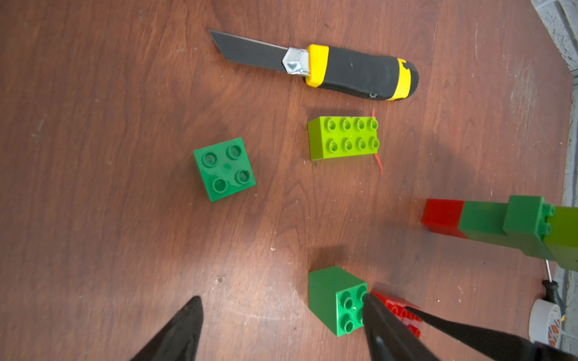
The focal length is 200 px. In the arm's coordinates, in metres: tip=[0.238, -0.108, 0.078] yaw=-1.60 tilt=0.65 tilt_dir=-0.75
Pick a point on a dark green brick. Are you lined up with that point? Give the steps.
Dark green brick: pixel (338, 300)
Going straight down, the gripper lands at: (245, 256)
Gap right in the image ≈ 0.059 m
Gap up in the image ≈ -0.028 m
Image right, in the arm's axes = (cos(yaw), sin(yaw)) = (cos(-1.60), sin(-1.60)) = (-0.029, -1.000)
Image up, in the arm's axes = (-sin(yaw), cos(yaw)) = (1.000, -0.029)
Move = gap right × image right + gap up × image up = 0.059 × (-0.029, -1.000) + (-0.028) × (1.000, -0.029) = (-0.030, -0.058) m
Goal = tip + move = (0.238, -0.108) + (-0.030, -0.058) = (0.208, -0.166) m
Length of the move = √((-0.030)² + (-0.058)²) = 0.065 m
Lined up (within 0.02 m)? 0.065 ≥ 0.02, so no
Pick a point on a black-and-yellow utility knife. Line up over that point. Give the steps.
Black-and-yellow utility knife: pixel (343, 69)
Going straight down, the gripper lands at: (245, 256)
Gap right in the image ≈ 0.082 m
Gap up in the image ≈ 0.145 m
Image right, in the arm's axes = (cos(yaw), sin(yaw)) = (cos(-1.60), sin(-1.60)) = (-0.029, -1.000)
Image up, in the arm's axes = (-sin(yaw), cos(yaw)) = (1.000, -0.029)
Move = gap right × image right + gap up × image up = 0.082 × (-0.029, -1.000) + 0.145 × (1.000, -0.029) = (0.143, -0.086) m
Goal = tip + move = (0.238, -0.108) + (0.143, -0.086) = (0.381, -0.194) m
Length of the move = √(0.143² + (-0.086)²) = 0.167 m
Lined up already (within 0.02 m)? 0.167 ≥ 0.02, so no
